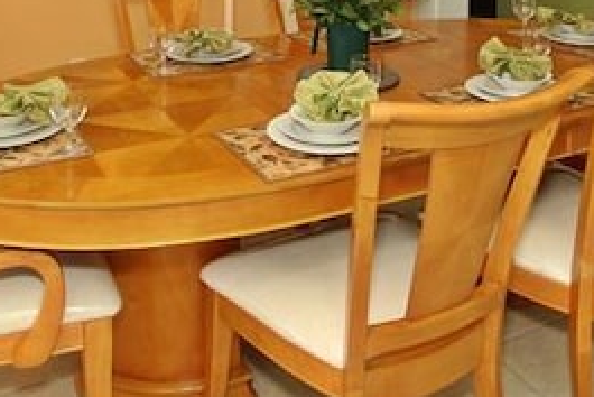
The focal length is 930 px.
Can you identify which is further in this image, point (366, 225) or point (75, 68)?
point (75, 68)

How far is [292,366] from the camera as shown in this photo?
1854 millimetres

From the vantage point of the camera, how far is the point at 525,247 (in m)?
2.13

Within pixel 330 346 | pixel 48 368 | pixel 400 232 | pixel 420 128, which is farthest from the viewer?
pixel 48 368

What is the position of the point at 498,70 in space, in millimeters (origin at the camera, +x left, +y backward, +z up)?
(-512, -2316, 324)

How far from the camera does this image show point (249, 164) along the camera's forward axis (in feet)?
6.06

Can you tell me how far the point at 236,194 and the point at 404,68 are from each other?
1.06m

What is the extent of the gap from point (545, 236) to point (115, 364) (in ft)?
3.60

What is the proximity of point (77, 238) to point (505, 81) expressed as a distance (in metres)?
1.14

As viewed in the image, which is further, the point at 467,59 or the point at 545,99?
the point at 467,59

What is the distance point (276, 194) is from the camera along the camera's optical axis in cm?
175

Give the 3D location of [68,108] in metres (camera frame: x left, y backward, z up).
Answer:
(0.50, -2.04, 0.20)

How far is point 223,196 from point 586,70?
719mm

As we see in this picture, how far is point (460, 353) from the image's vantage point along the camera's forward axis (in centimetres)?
186

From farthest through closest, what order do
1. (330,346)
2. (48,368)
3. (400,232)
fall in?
(48,368) > (400,232) > (330,346)

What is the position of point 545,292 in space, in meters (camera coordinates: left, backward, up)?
(-0.57, -2.10, -0.21)

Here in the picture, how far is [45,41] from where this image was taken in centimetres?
413

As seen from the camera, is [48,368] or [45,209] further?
[48,368]

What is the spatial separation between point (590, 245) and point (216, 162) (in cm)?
82

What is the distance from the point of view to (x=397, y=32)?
3.06 m

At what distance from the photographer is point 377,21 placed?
230cm

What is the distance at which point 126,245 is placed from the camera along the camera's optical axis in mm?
1698

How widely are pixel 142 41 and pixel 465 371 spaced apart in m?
2.81
